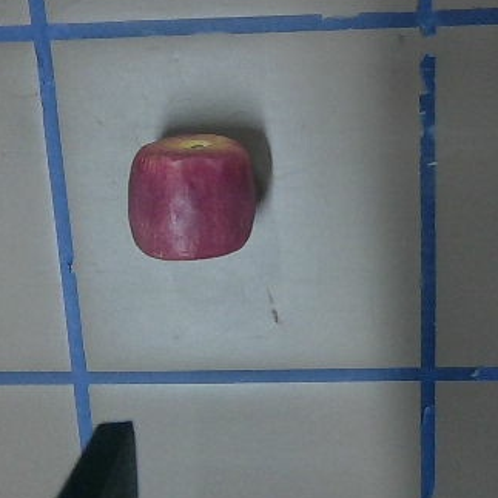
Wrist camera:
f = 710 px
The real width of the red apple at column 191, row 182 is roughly 2.8 in.
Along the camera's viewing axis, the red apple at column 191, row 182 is 15.5 in out.
